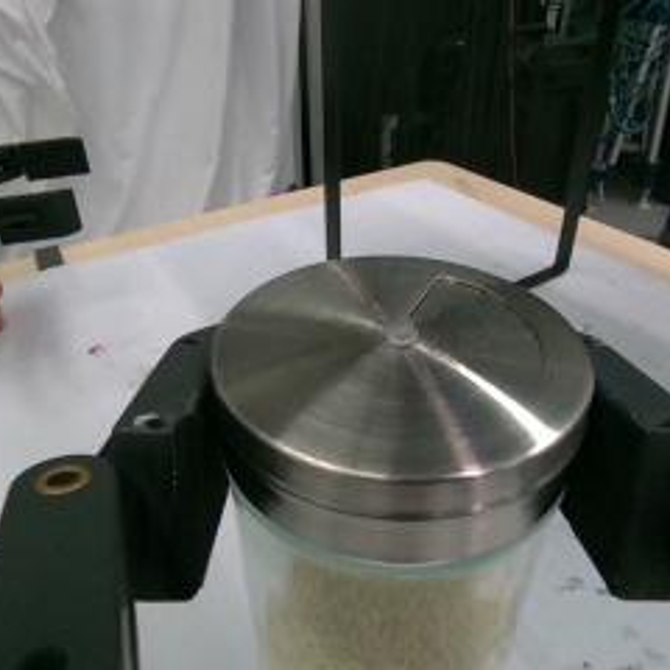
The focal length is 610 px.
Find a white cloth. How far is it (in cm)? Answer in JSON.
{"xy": [160, 76], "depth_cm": 156.3}
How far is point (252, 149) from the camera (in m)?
1.716
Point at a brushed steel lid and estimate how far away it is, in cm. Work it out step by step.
Location: (403, 372)
Edge pixels: (219, 410), (584, 410)
Apparent size = 584 - 219 = 365 px
True size ~ 4.6 cm
Distance from the camera = focal length * true size / apparent size = 610 * 4.6 / 365 = 7.7 cm
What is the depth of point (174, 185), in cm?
166.2
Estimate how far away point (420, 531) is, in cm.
6.9
